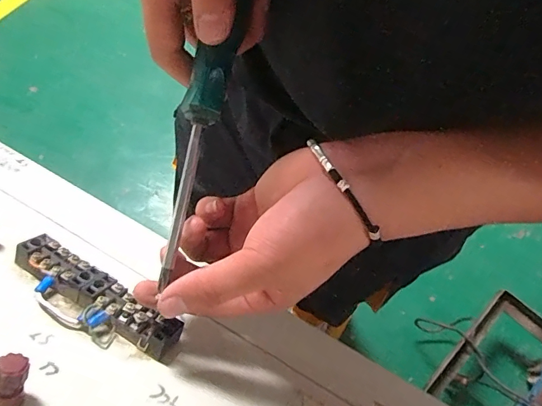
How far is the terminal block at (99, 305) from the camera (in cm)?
26.6
